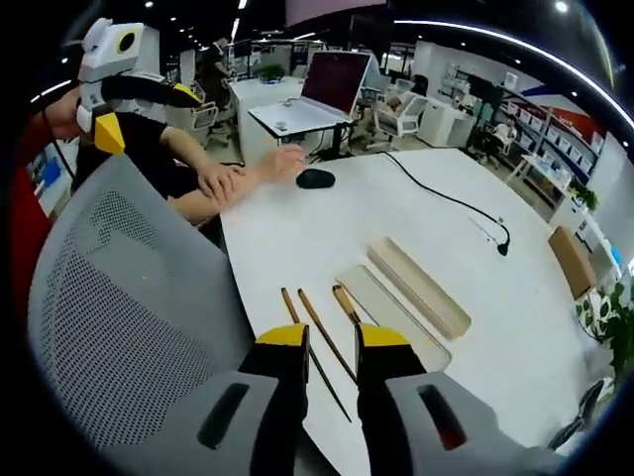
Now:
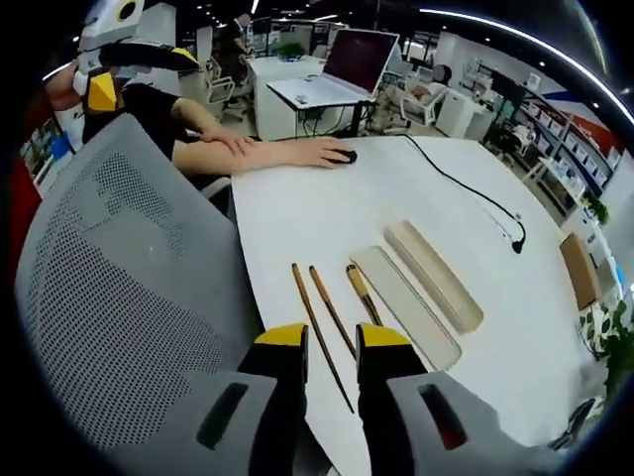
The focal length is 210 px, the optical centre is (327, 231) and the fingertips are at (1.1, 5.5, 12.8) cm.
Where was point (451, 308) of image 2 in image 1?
[437, 317]
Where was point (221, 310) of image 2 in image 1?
[216, 333]
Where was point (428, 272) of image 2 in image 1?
[412, 285]
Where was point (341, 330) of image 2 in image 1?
[332, 347]
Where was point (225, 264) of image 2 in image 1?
[219, 292]
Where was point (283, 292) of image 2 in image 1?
[275, 314]
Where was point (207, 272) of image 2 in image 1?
[203, 300]
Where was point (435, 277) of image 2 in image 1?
[419, 289]
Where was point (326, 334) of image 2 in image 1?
[318, 351]
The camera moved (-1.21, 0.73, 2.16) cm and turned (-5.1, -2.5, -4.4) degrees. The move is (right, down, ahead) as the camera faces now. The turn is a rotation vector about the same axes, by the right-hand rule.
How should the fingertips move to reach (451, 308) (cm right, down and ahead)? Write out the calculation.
In image 1: (437, 317)
Lens distortion: too large to triangulate
Depth by eye ≈ 27.2 cm
Right of the camera ≈ 19.4 cm
Down from the camera ≈ 12.1 cm
Offset = (right, down, depth) - fingertips = (19.4, 12.1, 27.2) - (1.1, 5.5, 12.8) = (18.3, 6.6, 14.4) cm
Between the fingers? no
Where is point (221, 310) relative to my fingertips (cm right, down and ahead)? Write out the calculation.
In image 1: (216, 333)
Lens distortion: too large to triangulate
Depth by eye ≈ 23.8 cm
Right of the camera ≈ -14.1 cm
Down from the camera ≈ 10.5 cm
Offset = (right, down, depth) - fingertips = (-14.1, 10.5, 23.8) - (1.1, 5.5, 12.8) = (-15.2, 5.0, 11.0) cm
Between the fingers? no
